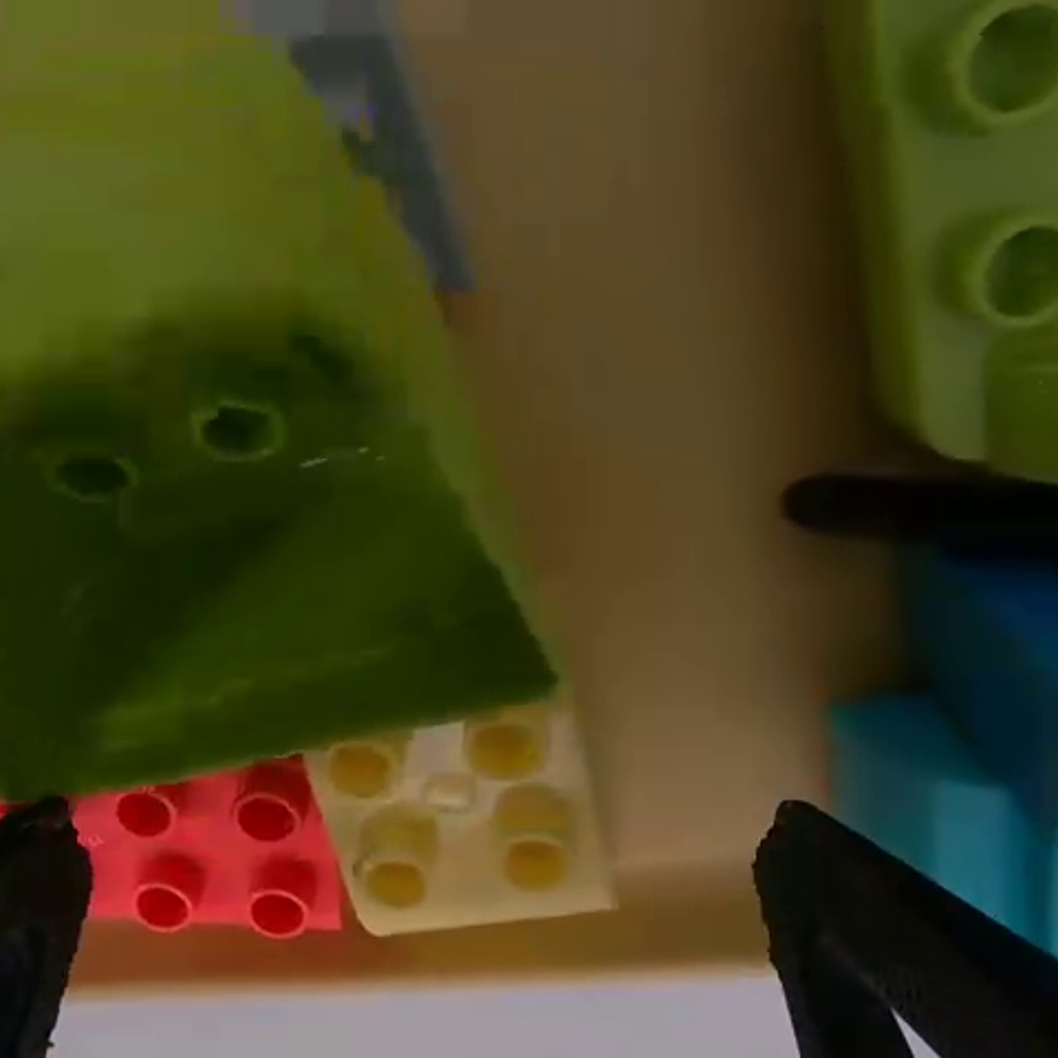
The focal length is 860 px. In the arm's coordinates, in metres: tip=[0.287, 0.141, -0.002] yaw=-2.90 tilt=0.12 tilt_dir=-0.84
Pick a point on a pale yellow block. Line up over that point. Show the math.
Pale yellow block: at (459, 823)
Where the gripper would land: (421, 798)
Offset right in the image ~ 0.005 m
Offset up in the image ~ -0.003 m
Image right, in the arm's axes = (cos(yaw), sin(yaw)) = (cos(-2.90), sin(-2.90)) = (-0.971, -0.239)
Image up, in the arm's axes = (-sin(yaw), cos(yaw)) = (0.239, -0.971)
Move = offset right * image right + offset up * image up = 0.005 * (-0.971, -0.239) + (-0.003) * (0.239, -0.971) = (-0.006, 0.002) m
Goal = tip + move = (0.287, 0.141) + (-0.006, 0.002) = (0.281, 0.143) m
Distance to move = sqrt((-0.006)**2 + 0.002**2) = 0.006 m
Lined up before the move (within 0.02 m)? 0.006 < 0.02, so yes
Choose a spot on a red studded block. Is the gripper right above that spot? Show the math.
Red studded block: at (201, 838)
Where the gripper would land: (421, 798)
Offset right in the image ~ -0.030 m
Offset up in the image ~ -0.013 m
Image right, in the arm's axes = (cos(yaw), sin(yaw)) = (cos(-2.90), sin(-2.90)) = (-0.971, -0.239)
Image up, in the arm's axes = (-sin(yaw), cos(yaw)) = (0.239, -0.971)
Move = offset right * image right + offset up * image up = -0.030 * (-0.971, -0.239) + (-0.013) * (0.239, -0.971) = (0.026, 0.020) m
Goal = tip + move = (0.287, 0.141) + (0.026, 0.020) = (0.313, 0.161) m
Distance to move = sqrt(0.026**2 + 0.020**2) = 0.033 m
Lined up (within 0.02 m)? 0.033 >= 0.02, so no
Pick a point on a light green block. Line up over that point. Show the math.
Light green block: at (979, 221)
Where the gripper would land: (421, 798)
Offset right in the image ~ 0.047 m
Offset up in the image ~ 0.066 m
Image right, in the arm's axes = (cos(yaw), sin(yaw)) = (cos(-2.90), sin(-2.90)) = (-0.971, -0.239)
Image up, in the arm's axes = (-sin(yaw), cos(yaw)) = (0.239, -0.971)
Move = offset right * image right + offset up * image up = 0.047 * (-0.971, -0.239) + 0.066 * (0.239, -0.971) = (-0.030, -0.075) m
Goal = tip + move = (0.287, 0.141) + (-0.030, -0.075) = (0.257, 0.066) m
Distance to move = sqrt((-0.030)**2 + (-0.075)**2) = 0.081 m
Lined up before the move (within 0.02 m)? 0.081 >= 0.02, so no
